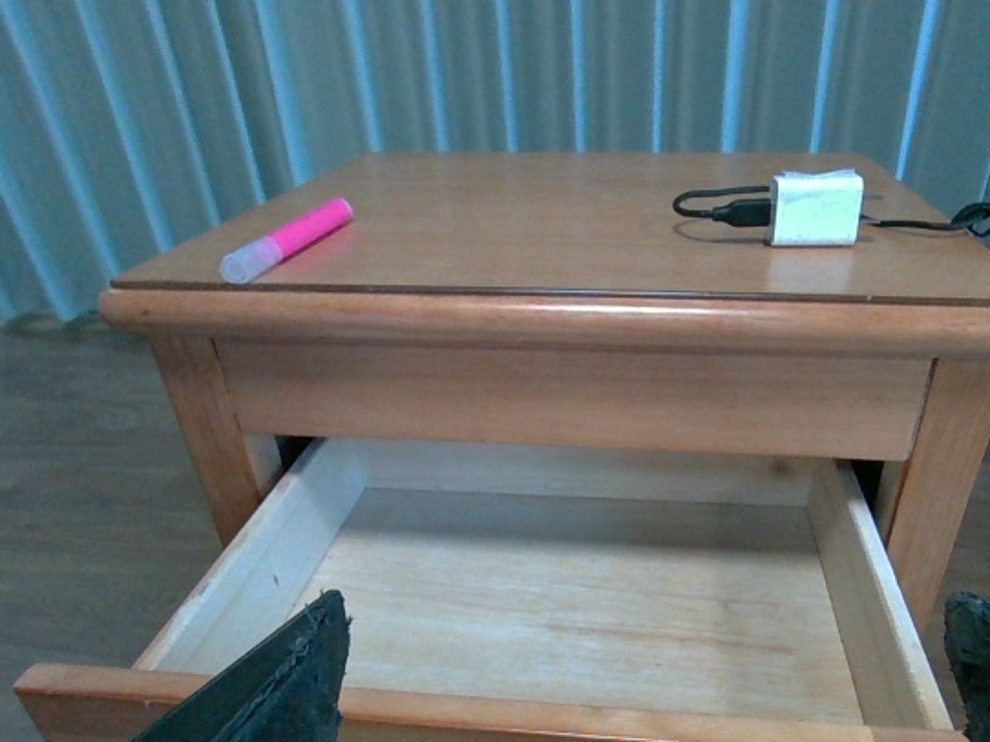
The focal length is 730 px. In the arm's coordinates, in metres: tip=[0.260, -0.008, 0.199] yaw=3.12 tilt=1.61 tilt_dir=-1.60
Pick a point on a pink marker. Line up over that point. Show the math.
Pink marker: at (294, 236)
Spot straight below the gripper: below the image
Offset right in the image ≈ -0.165 m
Offset up in the image ≈ 0.333 m
Image right, in the arm's axes = (cos(yaw), sin(yaw)) = (cos(3.12), sin(3.12)) = (-1.000, 0.022)
Image up, in the arm's axes = (-sin(yaw), cos(yaw)) = (-0.022, -1.000)
Move = offset right * image right + offset up * image up = -0.165 * (-1.000, 0.022) + 0.333 * (-0.022, -1.000) = (0.158, -0.337) m
Target = tip + move = (0.260, -0.008) + (0.158, -0.337) = (0.418, -0.345) m
Distance to move = sqrt(0.158^2 + (-0.337)^2) = 0.372 m
Lined up before the move (within 0.02 m)? 0.372 >= 0.02, so no
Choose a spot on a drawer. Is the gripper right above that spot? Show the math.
Drawer: at (656, 657)
Spot straight below the gripper: below the image
Offset right in the image ≈ 0.030 m
Offset up in the image ≈ 0.231 m
Image right, in the arm's axes = (cos(yaw), sin(yaw)) = (cos(3.12), sin(3.12)) = (-1.000, 0.022)
Image up, in the arm's axes = (-sin(yaw), cos(yaw)) = (-0.022, -1.000)
Move = offset right * image right + offset up * image up = 0.030 * (-1.000, 0.022) + 0.231 * (-0.022, -1.000) = (-0.035, -0.230) m
Target = tip + move = (0.260, -0.008) + (-0.035, -0.230) = (0.225, -0.238) m
Distance to move = sqrt((-0.035)^2 + (-0.230)^2) = 0.233 m
Lined up (within 0.02 m)? 0.233 >= 0.02, so no
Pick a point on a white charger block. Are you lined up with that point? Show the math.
White charger block: at (815, 205)
Spot straight below the gripper: below the image
Offset right in the image ≈ 0.122 m
Offset up in the image ≈ 0.330 m
Image right, in the arm's axes = (cos(yaw), sin(yaw)) = (cos(3.12), sin(3.12)) = (-1.000, 0.022)
Image up, in the arm's axes = (-sin(yaw), cos(yaw)) = (-0.022, -1.000)
Move = offset right * image right + offset up * image up = 0.122 * (-1.000, 0.022) + 0.330 * (-0.022, -1.000) = (-0.129, -0.327) m
Target = tip + move = (0.260, -0.008) + (-0.129, -0.327) = (0.131, -0.335) m
Distance to move = sqrt((-0.129)^2 + (-0.327)^2) = 0.352 m
Lined up (within 0.02 m)? 0.352 >= 0.02, so no
